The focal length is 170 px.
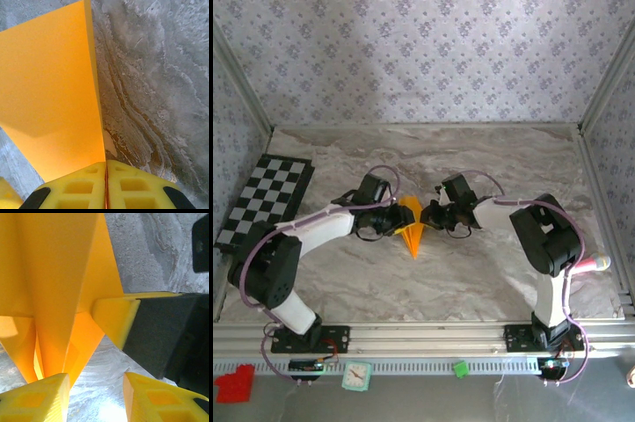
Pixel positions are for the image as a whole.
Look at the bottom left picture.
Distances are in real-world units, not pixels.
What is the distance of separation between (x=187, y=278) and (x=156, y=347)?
23.0cm

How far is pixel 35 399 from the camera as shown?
0.066m

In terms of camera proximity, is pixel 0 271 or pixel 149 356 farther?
pixel 149 356

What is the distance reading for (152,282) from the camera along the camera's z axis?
0.227 meters

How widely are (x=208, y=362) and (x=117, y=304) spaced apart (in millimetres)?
66

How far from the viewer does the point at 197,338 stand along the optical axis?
0.371 feet

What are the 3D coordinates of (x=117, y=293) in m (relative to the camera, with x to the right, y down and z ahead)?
(0.010, -0.019, 0.135)

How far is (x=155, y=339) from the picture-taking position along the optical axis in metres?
0.110

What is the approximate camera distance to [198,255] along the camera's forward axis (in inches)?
5.71

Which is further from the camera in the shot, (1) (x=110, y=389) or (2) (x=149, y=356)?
(1) (x=110, y=389)

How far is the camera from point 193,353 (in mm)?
116

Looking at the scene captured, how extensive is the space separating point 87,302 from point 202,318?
0.078 meters

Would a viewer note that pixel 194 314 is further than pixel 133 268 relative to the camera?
No

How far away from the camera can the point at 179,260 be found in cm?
26.2

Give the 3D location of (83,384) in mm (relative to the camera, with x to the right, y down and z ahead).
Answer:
(-22, 72, 183)

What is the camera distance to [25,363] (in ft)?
0.387

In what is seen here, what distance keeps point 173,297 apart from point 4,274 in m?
0.099
